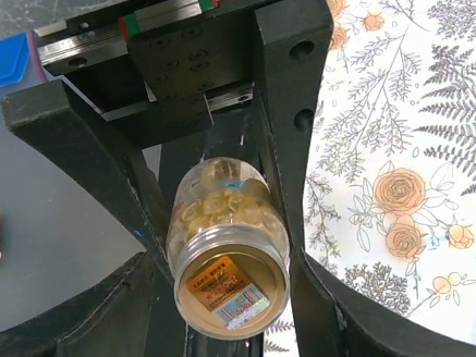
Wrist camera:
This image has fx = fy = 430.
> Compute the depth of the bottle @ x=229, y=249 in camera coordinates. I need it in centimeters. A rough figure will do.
14 cm.
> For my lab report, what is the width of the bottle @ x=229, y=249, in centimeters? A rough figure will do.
5 cm.
